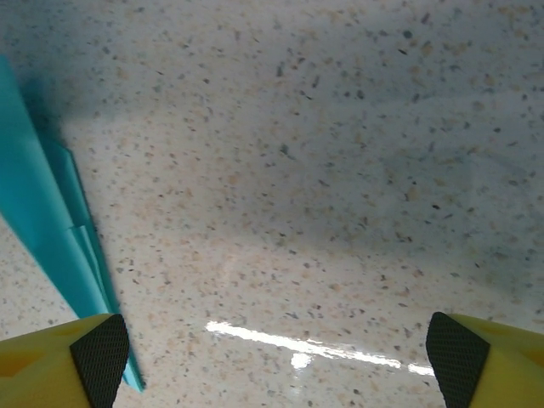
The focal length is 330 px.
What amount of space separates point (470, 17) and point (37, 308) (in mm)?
265

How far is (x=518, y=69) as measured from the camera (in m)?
0.103

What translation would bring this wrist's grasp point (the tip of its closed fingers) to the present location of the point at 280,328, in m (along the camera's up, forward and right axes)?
(-0.017, 0.048, 0.002)

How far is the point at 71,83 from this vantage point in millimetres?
180

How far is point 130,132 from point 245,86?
0.067 m

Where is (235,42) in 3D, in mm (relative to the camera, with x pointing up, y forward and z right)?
(70, 140, -16)

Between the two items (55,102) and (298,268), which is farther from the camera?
(55,102)

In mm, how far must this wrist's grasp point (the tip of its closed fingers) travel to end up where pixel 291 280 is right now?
45

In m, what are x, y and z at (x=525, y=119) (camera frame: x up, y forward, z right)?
(0.028, 0.103, 0.079)

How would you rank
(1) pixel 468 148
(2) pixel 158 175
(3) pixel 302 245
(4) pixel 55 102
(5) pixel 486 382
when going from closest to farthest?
(5) pixel 486 382
(1) pixel 468 148
(3) pixel 302 245
(2) pixel 158 175
(4) pixel 55 102

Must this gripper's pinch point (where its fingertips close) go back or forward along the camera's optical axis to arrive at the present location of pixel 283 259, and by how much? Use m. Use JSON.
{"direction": "forward", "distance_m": 0.045}

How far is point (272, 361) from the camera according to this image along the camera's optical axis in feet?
0.472

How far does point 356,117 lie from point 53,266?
0.172 m

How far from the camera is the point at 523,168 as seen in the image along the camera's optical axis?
0.104m

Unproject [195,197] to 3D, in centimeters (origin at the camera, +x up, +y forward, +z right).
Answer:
(0.5, 15.3, -3.6)

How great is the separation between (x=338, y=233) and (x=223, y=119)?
69 mm

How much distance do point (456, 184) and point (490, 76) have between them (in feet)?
0.116

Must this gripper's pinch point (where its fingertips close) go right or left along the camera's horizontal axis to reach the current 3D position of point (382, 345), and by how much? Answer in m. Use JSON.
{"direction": "right", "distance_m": 0.040}

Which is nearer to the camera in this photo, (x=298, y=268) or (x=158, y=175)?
(x=298, y=268)

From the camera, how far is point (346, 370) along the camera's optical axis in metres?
0.131

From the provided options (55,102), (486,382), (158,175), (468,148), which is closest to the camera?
(486,382)

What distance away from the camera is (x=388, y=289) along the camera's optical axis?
0.123 m

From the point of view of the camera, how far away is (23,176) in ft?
0.569

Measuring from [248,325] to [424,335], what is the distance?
72 millimetres

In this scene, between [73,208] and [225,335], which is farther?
[73,208]

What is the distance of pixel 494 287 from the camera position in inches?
4.31

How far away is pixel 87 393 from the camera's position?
7.6cm
